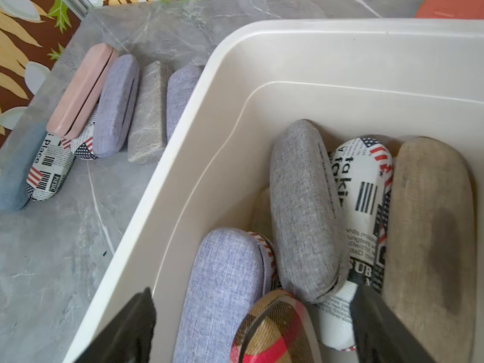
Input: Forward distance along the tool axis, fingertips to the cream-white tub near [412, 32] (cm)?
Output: ~12.7 centimetres
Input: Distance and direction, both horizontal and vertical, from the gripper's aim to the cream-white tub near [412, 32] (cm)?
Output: Right: 10.3 centimetres and up: 6.7 centimetres
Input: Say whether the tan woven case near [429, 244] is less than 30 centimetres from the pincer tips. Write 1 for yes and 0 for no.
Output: 1
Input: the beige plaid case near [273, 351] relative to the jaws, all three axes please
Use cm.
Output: Right: 1.6 centimetres, down: 8.3 centimetres and forward: 3.5 centimetres
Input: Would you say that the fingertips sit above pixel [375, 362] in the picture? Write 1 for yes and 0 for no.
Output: 1
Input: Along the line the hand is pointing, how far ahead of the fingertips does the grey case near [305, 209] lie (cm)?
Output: ~11.0 centimetres
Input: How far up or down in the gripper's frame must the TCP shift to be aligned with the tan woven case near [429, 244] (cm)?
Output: Down: 6.0 centimetres
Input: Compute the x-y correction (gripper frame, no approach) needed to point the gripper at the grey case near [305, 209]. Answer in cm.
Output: Right: 4.4 centimetres and down: 4.8 centimetres
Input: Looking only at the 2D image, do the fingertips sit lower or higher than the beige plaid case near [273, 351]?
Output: Higher
